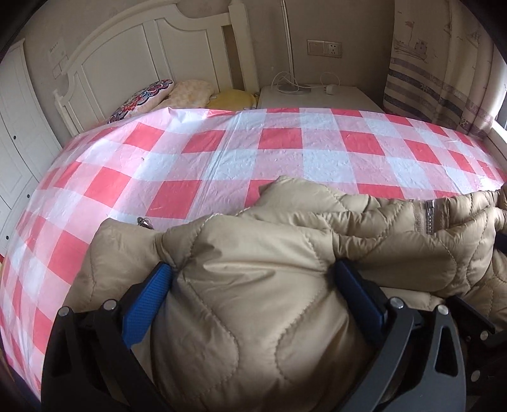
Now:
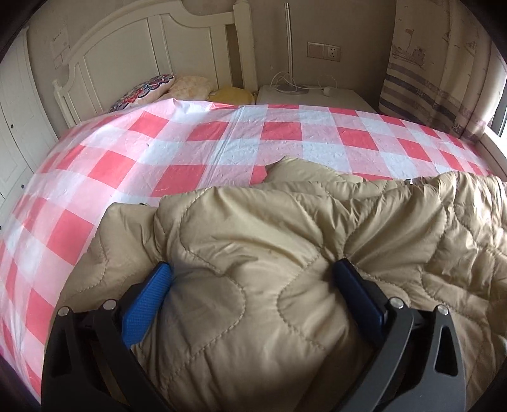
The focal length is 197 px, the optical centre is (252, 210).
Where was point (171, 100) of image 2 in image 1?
[166, 110]
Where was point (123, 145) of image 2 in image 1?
[118, 161]
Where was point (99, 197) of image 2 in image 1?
[96, 217]
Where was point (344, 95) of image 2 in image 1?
[348, 93]
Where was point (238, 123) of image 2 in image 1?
[235, 132]
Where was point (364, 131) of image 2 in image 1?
[370, 134]
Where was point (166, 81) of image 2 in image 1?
[166, 86]
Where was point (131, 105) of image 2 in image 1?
[131, 113]
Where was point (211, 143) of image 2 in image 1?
[207, 155]
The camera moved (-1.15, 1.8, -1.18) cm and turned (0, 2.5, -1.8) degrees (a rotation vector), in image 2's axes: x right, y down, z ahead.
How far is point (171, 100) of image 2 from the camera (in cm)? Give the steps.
Match in image 1: (166, 110)
Lens distortion: too large to triangulate
Depth ~ 30.2 cm
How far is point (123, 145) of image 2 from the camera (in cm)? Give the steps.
Match in image 1: (118, 161)
Lens distortion: too large to triangulate
Depth ~ 23.4 cm
